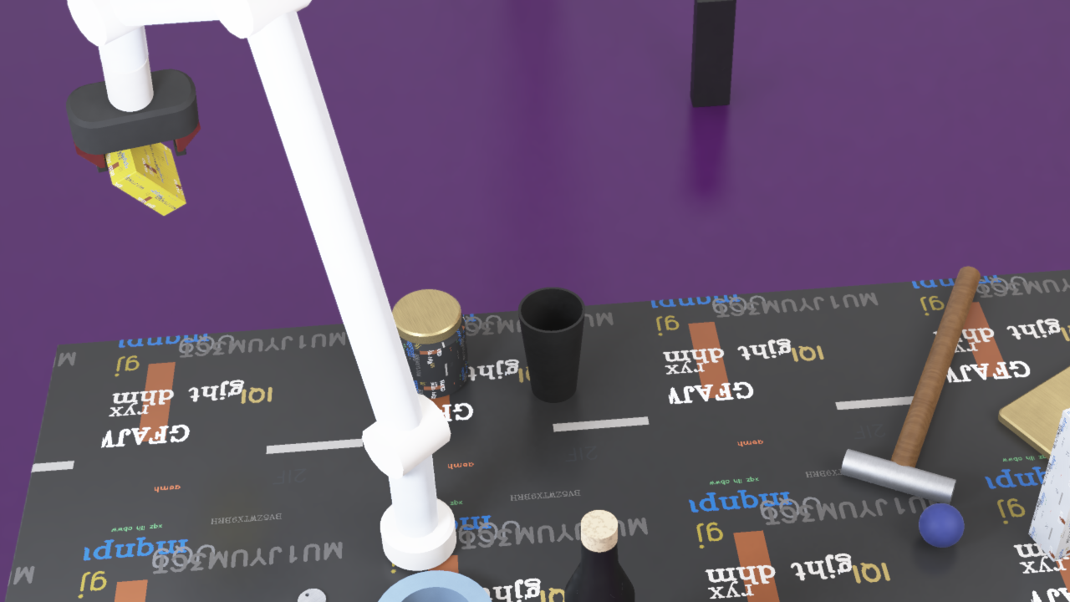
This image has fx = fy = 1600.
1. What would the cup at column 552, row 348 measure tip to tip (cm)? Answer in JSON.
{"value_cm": 13}
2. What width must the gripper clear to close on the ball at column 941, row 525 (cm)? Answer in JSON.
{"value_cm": 4}
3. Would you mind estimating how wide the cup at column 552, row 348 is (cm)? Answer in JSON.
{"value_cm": 6}
